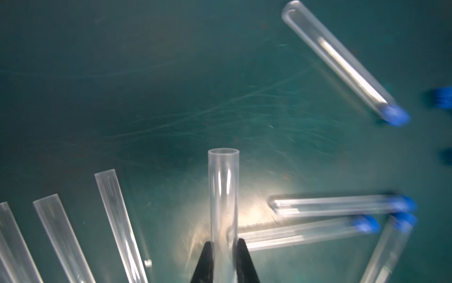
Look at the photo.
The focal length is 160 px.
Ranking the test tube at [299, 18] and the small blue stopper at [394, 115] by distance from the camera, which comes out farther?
The small blue stopper.
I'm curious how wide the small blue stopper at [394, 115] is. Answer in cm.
2.2 centimetres.
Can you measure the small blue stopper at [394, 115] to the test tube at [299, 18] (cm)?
14.4 centimetres.
